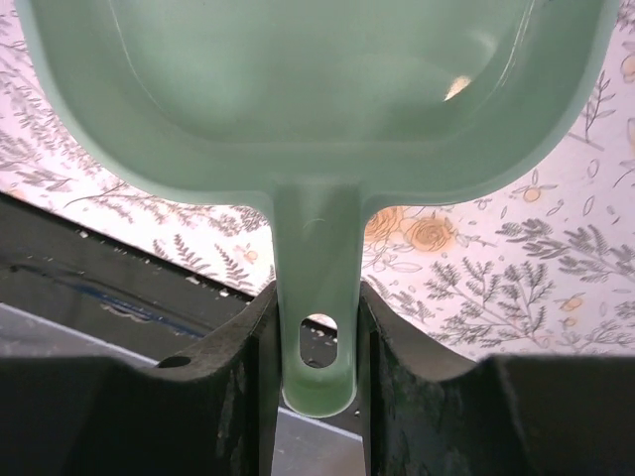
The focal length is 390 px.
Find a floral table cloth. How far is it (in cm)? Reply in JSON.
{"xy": [523, 268], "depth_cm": 26.2}
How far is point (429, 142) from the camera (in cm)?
12.1
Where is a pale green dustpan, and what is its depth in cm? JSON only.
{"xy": [322, 113], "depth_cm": 12.0}
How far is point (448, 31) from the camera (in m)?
0.11
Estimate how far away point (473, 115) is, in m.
0.12
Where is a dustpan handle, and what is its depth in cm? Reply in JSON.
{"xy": [316, 215], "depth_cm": 10.9}
